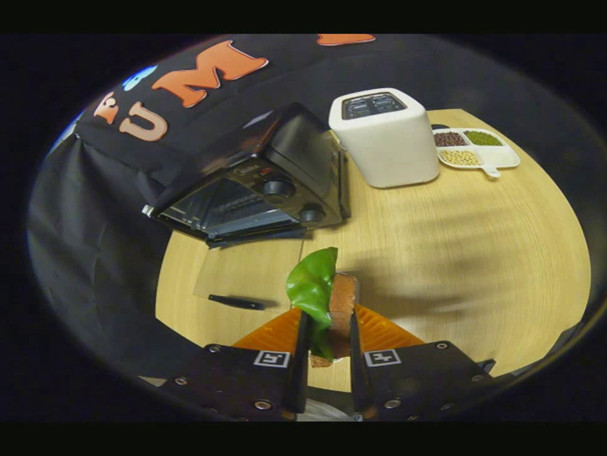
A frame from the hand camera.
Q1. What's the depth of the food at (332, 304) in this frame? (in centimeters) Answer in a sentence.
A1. From where the picture was taken, the food at (332, 304) is about 12.9 cm away.

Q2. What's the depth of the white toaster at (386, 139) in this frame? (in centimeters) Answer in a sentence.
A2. Looking through the camera, the white toaster at (386, 139) is about 21.0 cm away.

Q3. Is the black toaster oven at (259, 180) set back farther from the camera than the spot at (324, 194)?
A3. no

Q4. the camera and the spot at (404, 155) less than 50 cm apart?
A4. yes

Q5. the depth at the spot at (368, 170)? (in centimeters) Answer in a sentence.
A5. The range from the camera to the spot at (368, 170) is 27.4 cm.

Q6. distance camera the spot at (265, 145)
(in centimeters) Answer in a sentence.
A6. Seen from the camera, the spot at (265, 145) lies at a depth of 19.4 cm.

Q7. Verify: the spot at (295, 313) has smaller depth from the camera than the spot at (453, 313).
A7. yes

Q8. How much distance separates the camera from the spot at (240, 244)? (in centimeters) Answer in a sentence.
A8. The spot at (240, 244) appears at a camera distance of 44.8 cm.

